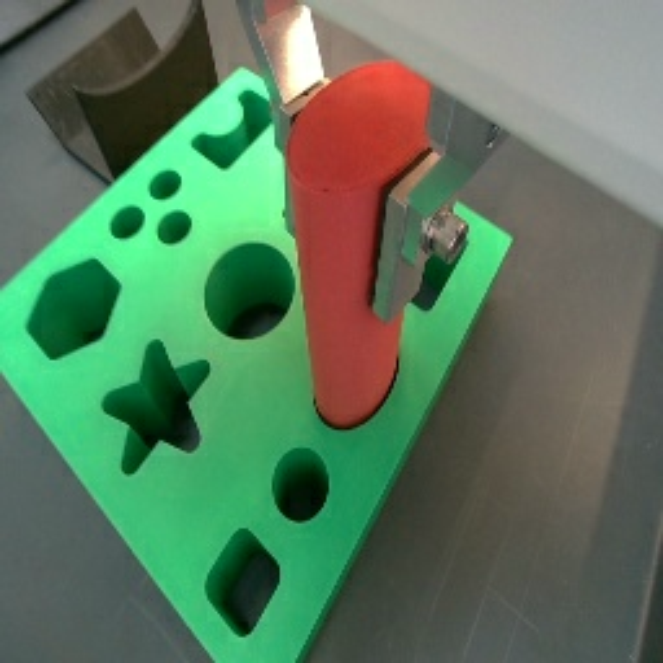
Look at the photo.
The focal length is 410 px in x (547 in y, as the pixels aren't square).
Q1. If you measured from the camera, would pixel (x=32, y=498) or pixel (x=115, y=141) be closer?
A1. pixel (x=32, y=498)

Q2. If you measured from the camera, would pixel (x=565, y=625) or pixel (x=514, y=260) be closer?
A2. pixel (x=565, y=625)

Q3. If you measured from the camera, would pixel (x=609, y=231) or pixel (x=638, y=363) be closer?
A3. pixel (x=638, y=363)

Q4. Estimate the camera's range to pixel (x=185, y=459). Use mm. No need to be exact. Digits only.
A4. 193

